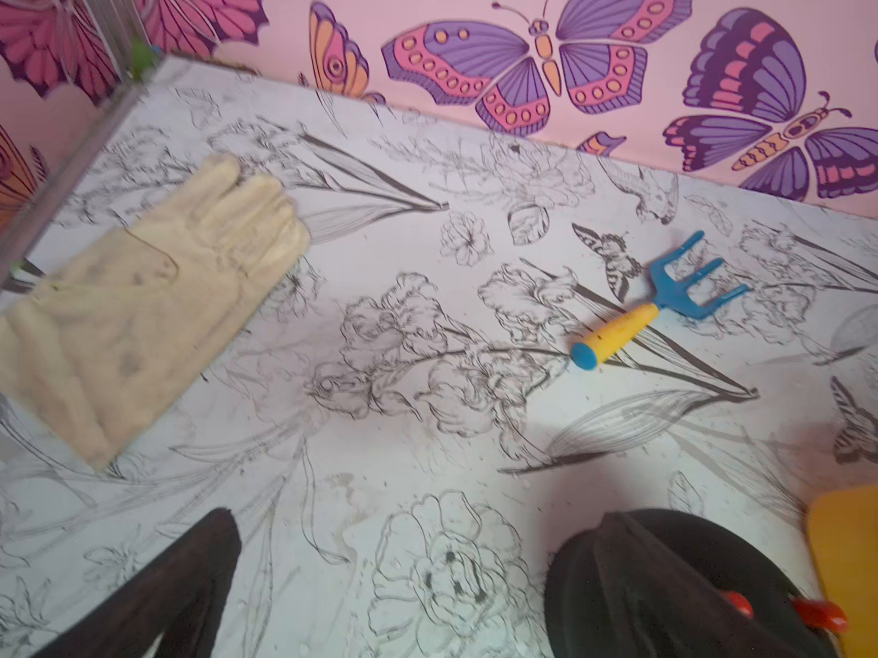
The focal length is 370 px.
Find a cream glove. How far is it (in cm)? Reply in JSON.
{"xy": [102, 346], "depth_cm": 26.4}
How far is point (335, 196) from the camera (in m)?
0.369
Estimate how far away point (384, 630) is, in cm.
22.5
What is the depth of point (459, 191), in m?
0.401
